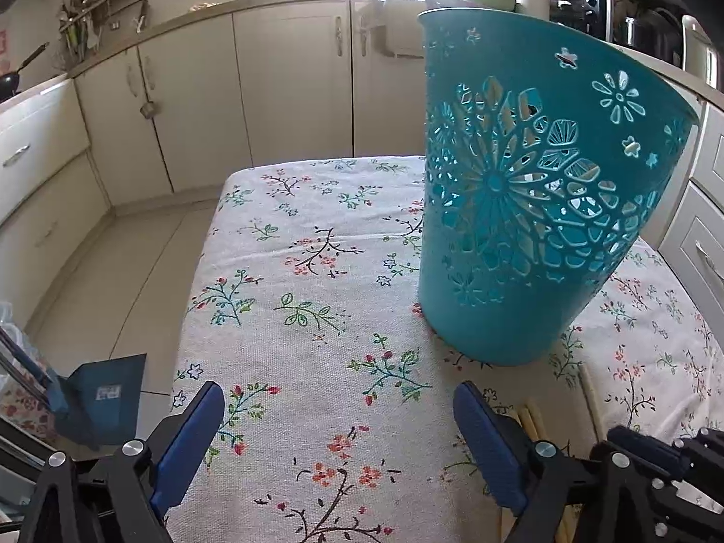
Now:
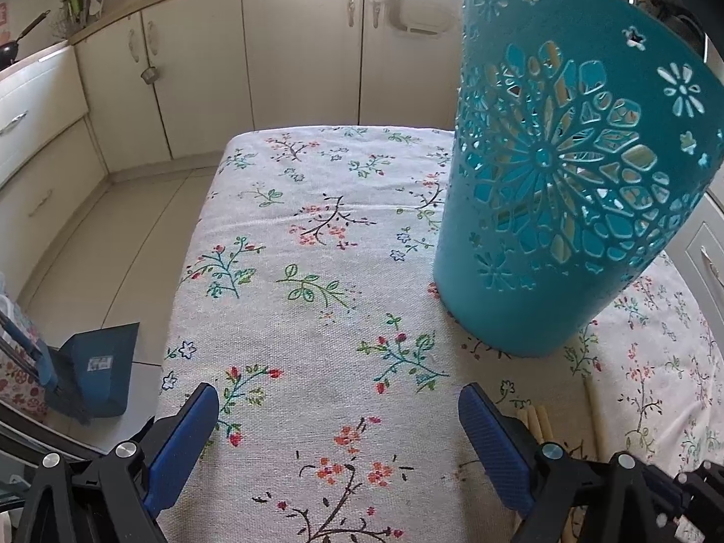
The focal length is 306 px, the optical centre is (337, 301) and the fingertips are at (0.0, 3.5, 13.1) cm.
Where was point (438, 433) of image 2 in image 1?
[423, 439]
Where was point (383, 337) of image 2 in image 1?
[370, 355]
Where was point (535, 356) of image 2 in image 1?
[516, 365]
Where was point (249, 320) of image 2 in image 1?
[250, 344]
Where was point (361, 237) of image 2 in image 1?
[350, 266]
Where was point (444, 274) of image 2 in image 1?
[425, 295]
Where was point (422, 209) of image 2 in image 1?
[407, 235]
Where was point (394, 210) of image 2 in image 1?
[381, 238]
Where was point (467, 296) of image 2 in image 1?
[446, 314]
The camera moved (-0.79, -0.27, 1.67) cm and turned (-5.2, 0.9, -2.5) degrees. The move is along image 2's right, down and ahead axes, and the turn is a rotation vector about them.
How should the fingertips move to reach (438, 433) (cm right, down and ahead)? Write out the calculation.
Match in image 1: (423, 439)
Lens distortion: too large to triangulate
Estimated depth ≈ 11.6 cm
Right of the camera ≈ 4.3 cm
Down from the camera ≈ 5.6 cm
Offset = (right, down, depth) - fingertips = (4.3, 5.6, 11.6) - (0.0, 3.5, 13.1) = (4.3, 2.1, -1.5) cm
Would the fingertips close on that exact spot? maybe
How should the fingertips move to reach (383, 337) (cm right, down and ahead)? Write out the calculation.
Match in image 1: (370, 355)
Lens distortion: small
Corrected for the turn = (370, 355) rotated by (5.2, -0.9, 2.5) degrees = (363, 328)
Parallax in x = 363 - 383 = -20 px
Pixels from centre = 363 - 337 = 26 px
Depth = (focal length * move right - pixels from centre * move ahead) / parallax = (306 * (-0.79) - 26 * 1.67) / (-20) = (-241.74 - 43.42) / (-20) = -285.16 / (-20) = 14.3 cm
Right of the camera = (x - centre x) * depth / focal length = (383 - 337) * 14.3 / 306 = 2.1 cm
Down from the camera = (y - centre y) * depth / focal length = (337 - 301) * 14.3 / 306 = 1.7 cm
Offset = (right, down, depth) - fingertips = (2.1, 1.7, 14.3) - (0.0, 3.5, 13.1) = (2.1, -1.8, 1.2) cm
Would the fingertips close on that exact spot? no
